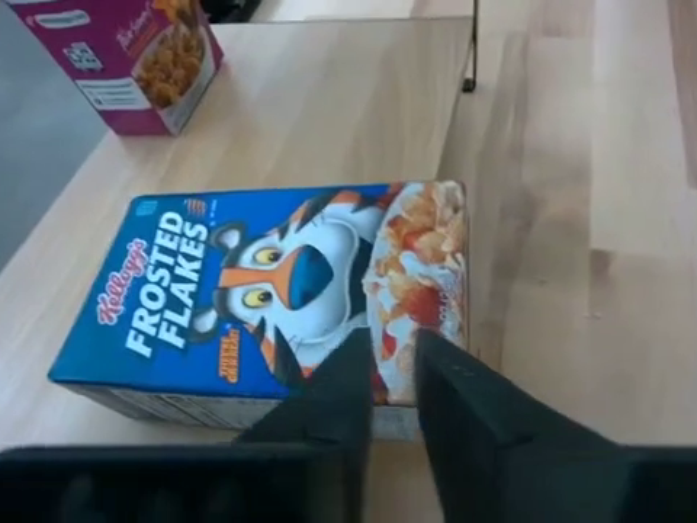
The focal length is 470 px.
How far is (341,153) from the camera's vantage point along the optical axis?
22.6 cm

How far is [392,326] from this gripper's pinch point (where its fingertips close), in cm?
1.5

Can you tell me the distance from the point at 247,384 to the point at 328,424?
0.219ft

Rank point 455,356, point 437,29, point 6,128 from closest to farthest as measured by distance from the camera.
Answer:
point 455,356, point 437,29, point 6,128

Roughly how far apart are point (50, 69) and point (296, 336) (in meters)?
2.662

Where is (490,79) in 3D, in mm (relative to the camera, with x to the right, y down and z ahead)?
(91, -117, 302)

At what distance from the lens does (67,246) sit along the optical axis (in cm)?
22.8

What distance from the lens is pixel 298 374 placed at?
0.401 ft

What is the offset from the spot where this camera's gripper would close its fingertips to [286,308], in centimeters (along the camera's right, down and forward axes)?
(-2.8, -0.7, 2.4)

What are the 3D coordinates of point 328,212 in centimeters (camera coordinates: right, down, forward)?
(-0.6, -1.5, 14.9)

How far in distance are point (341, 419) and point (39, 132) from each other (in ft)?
7.594

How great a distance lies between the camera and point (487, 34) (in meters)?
0.329

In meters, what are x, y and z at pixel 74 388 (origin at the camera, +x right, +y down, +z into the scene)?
(-0.083, 0.039, 0.142)

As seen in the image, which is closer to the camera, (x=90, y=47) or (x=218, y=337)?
(x=218, y=337)

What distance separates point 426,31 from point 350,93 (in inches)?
2.47

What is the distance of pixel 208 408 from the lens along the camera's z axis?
0.136 metres

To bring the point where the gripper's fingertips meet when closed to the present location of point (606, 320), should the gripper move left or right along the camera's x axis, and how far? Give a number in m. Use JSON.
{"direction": "right", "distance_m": 0.100}

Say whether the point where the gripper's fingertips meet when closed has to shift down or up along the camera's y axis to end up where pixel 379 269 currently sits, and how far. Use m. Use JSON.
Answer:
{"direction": "up", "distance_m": 0.018}

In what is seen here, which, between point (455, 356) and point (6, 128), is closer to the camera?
point (455, 356)

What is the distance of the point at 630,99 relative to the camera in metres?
0.269

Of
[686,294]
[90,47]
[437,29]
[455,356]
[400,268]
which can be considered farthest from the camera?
[437,29]

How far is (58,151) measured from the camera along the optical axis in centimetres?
182.5

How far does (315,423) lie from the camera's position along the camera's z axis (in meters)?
0.063

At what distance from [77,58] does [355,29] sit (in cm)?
15.2

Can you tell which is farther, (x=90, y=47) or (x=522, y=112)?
(x=522, y=112)

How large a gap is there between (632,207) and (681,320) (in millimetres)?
62

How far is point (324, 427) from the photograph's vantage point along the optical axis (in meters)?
0.061
